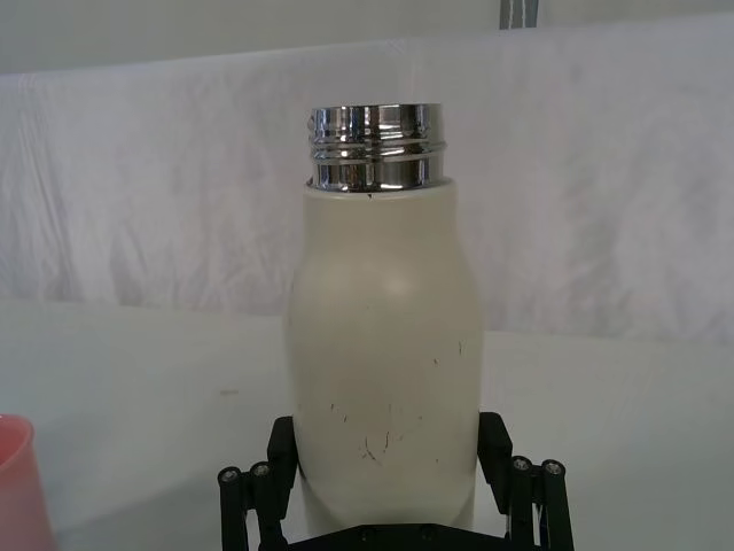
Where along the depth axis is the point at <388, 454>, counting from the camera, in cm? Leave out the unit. 13
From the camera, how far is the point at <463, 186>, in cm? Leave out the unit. 52
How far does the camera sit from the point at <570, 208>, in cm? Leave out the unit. 50
